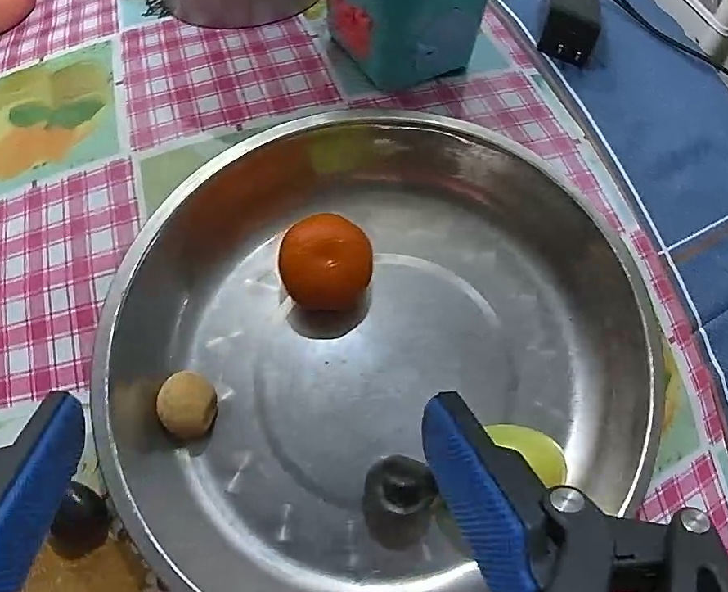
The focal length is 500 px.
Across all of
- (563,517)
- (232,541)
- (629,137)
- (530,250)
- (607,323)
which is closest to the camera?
(563,517)

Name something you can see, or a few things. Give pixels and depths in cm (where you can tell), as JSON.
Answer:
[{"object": "teal box", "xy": [404, 9], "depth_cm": 21.6}, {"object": "dark plum", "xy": [78, 508], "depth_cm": 16.4}, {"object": "black charger", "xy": [569, 17], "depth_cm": 26.9}, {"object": "steel bowl", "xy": [604, 275], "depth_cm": 21.3}, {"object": "green fruit", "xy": [531, 451]}, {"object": "small brown fruit", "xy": [185, 404], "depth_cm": 18.2}]

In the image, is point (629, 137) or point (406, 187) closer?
point (406, 187)

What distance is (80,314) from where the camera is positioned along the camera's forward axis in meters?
0.21

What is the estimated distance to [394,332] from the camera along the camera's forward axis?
0.729 ft

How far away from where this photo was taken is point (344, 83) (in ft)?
0.91

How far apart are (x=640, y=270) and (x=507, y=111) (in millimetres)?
119

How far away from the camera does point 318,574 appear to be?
0.18 metres

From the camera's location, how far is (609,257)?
21.0 cm

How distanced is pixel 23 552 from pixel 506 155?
230 millimetres

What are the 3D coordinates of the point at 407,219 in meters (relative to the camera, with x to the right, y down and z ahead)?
(0.022, -0.037, 0.241)

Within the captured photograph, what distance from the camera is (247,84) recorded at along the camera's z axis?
27.0cm

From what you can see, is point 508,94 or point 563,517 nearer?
point 563,517

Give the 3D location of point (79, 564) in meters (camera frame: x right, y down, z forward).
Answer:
(-0.115, 0.121, 0.169)

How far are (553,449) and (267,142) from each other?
0.18 metres

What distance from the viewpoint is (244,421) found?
0.663 feet

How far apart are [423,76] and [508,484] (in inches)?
9.67

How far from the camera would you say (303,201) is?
234mm
